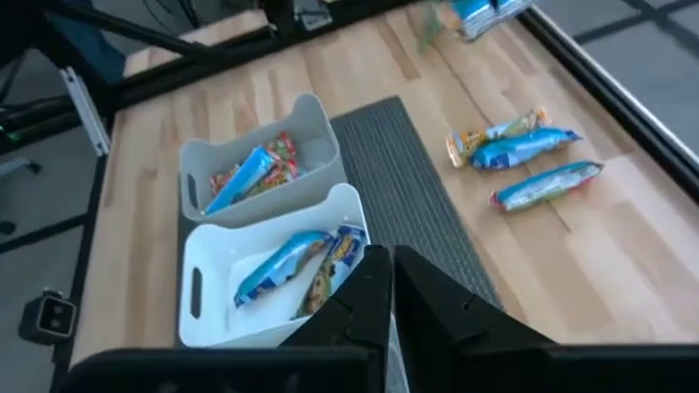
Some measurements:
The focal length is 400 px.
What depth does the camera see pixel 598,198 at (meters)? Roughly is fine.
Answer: 0.43
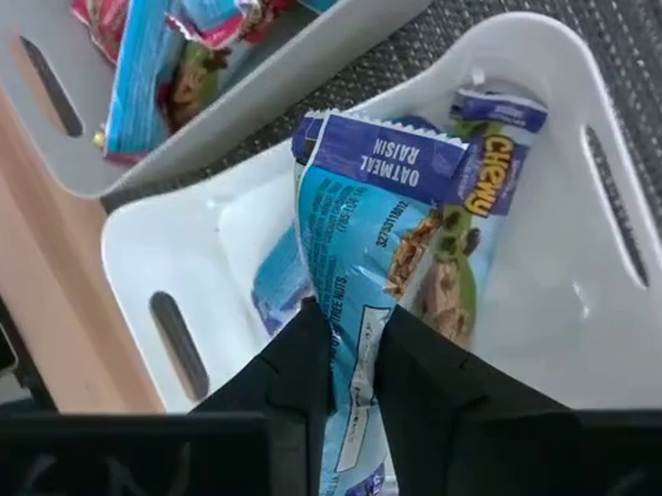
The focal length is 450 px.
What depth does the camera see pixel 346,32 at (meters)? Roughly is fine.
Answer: 0.17
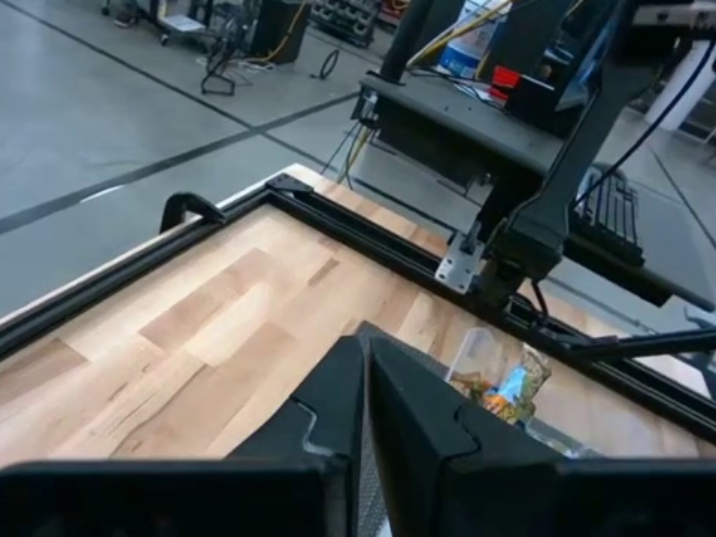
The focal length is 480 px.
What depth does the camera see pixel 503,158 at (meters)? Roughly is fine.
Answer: 0.93
